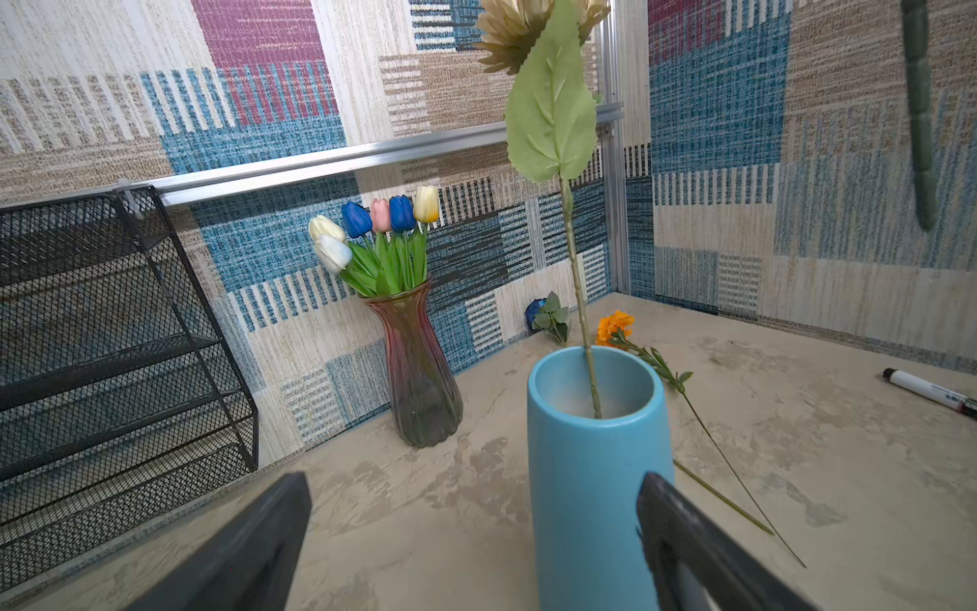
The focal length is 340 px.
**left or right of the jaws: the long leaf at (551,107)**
Right

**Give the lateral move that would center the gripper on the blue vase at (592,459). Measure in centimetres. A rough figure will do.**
Right: 6 cm

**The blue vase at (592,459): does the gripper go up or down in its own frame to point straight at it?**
Down

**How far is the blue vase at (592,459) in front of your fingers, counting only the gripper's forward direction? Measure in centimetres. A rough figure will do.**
5 cm

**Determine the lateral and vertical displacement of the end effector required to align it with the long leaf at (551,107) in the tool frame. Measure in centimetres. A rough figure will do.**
Right: 5 cm and up: 9 cm

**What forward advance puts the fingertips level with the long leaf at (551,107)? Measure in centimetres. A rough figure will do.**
17 cm

